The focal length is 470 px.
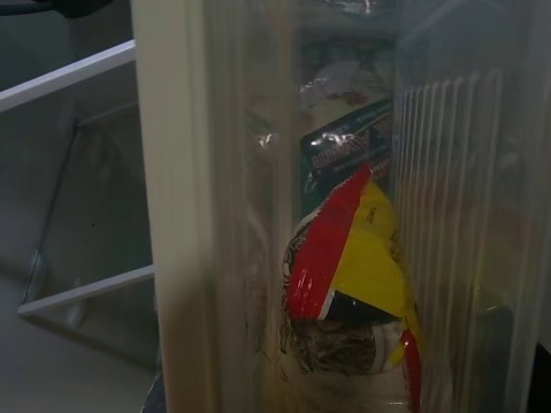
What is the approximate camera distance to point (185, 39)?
5.2 centimetres

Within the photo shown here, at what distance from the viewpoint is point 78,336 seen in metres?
0.51

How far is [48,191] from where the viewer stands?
1.736ft

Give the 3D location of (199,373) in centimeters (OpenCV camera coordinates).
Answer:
(-1.0, 2.2, 6.1)

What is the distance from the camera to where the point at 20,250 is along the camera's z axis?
47.7 cm

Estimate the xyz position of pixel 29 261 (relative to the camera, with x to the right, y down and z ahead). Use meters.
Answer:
(-0.245, 0.055, 0.483)

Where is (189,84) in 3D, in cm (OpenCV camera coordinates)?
(-0.9, -1.4, 5.3)

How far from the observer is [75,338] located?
1.649 ft

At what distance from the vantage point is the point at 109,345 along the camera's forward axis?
1.779ft

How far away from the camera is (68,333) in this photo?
497 millimetres

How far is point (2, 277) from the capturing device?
452mm

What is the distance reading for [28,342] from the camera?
1.488 ft
